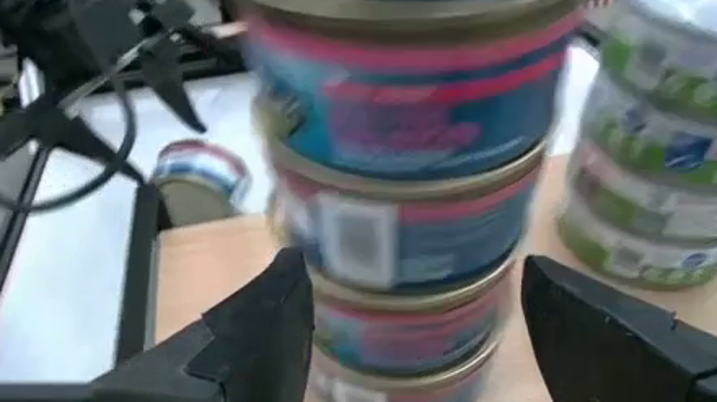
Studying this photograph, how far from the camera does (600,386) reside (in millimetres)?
75

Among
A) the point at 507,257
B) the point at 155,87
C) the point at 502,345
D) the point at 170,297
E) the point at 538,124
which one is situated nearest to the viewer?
the point at 538,124

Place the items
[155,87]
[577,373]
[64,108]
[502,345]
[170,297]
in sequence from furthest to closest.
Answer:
[155,87] → [64,108] → [170,297] → [502,345] → [577,373]

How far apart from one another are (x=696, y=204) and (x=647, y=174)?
22mm

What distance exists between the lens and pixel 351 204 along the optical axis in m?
0.122

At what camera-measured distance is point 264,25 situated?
103 mm

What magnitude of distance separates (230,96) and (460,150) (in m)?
0.567

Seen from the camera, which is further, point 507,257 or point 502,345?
point 502,345

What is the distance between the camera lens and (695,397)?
0.055m

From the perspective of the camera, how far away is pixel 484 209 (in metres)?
0.127

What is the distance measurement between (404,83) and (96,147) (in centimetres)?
36.0

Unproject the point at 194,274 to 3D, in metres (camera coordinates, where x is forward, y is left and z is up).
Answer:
(0.265, 0.081, -0.036)

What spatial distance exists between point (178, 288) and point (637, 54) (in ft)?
0.735

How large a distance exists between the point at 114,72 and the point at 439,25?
12.85 inches

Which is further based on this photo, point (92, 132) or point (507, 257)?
point (92, 132)

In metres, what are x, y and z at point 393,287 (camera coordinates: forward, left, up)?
(0.143, -0.010, -0.023)

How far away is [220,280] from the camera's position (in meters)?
0.262

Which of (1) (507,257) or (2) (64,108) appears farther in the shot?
(2) (64,108)

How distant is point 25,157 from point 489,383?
606 mm

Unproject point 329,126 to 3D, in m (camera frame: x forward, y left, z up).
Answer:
(0.111, 0.006, 0.016)

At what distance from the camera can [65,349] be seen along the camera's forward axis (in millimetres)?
414

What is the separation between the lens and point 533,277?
9.8 centimetres

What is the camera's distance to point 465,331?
16.2 centimetres
